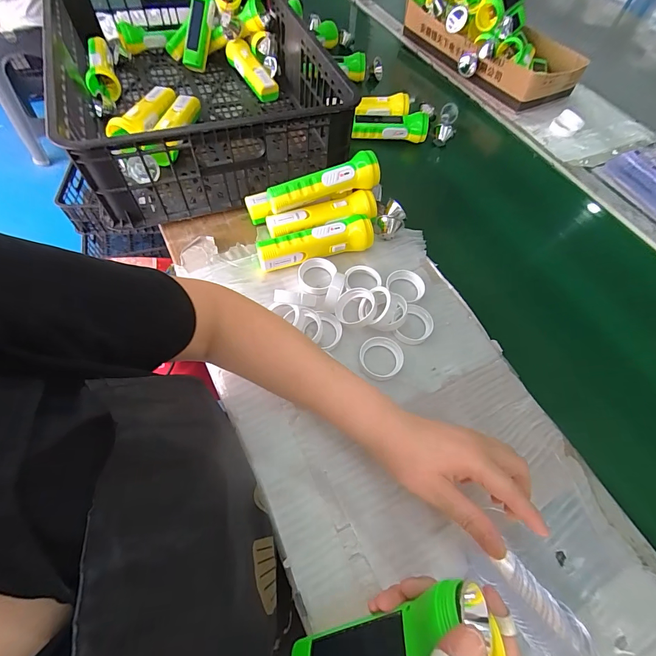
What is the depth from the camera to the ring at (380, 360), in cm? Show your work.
Edge pixels: (358, 358), (404, 358)
Real span across the line of sight: about 5.6 cm
Span in pixels = 404 - 358 = 46 px
Focal length: about 340 px
Depth = focal length * real span / span in pixels = 340 * 5.6 / 46 = 41.4 cm
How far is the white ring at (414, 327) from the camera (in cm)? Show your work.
Edge pixels: (424, 308), (406, 344)
Real span across the line of sight: about 5.3 cm
Span in pixels = sqrt((424 - 406)^2 + (344 - 308)^2) = 40 px
Depth = focal length * real span / span in pixels = 340 * 5.3 / 40 = 45.0 cm
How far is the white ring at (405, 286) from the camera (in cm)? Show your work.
Edge pixels: (389, 274), (423, 296)
Real span across the line of sight: about 5.7 cm
Span in pixels = sqrt((423 - 389)^2 + (296 - 274)^2) = 40 px
Depth = focal length * real span / span in pixels = 340 * 5.7 / 40 = 48.5 cm
